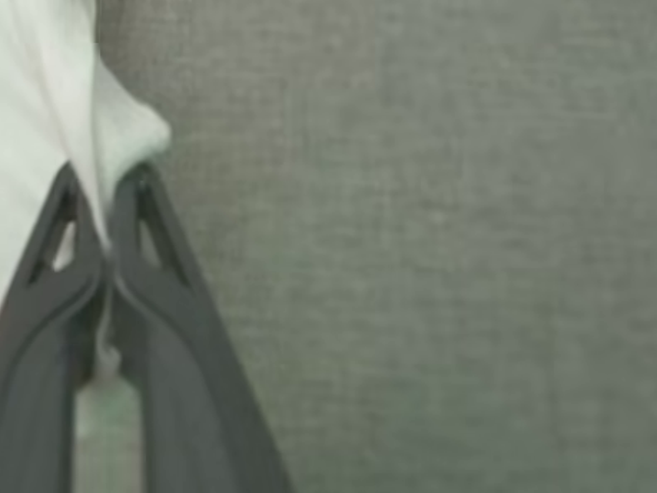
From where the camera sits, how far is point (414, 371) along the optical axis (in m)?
0.160

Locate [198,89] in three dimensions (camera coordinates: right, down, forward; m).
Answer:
(-0.030, -0.038, 0.169)

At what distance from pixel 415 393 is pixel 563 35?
3.75 inches

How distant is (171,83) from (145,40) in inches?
0.56

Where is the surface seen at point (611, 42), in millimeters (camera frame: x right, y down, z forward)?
(67, -50, 191)

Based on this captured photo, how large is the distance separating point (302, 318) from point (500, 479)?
0.047 meters

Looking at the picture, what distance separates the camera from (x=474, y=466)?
0.157 m

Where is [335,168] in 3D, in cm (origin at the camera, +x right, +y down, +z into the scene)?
(0.2, -1.8, 17.0)

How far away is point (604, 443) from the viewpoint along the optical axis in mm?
162

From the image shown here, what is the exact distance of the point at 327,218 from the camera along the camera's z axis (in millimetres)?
166

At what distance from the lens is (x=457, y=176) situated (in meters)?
0.173

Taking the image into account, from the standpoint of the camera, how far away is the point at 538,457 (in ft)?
0.524

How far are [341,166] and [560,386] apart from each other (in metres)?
0.061

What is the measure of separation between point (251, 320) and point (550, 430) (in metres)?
0.060

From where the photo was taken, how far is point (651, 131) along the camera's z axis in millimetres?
185

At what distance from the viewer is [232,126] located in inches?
6.61

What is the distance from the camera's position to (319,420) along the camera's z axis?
15.5 cm
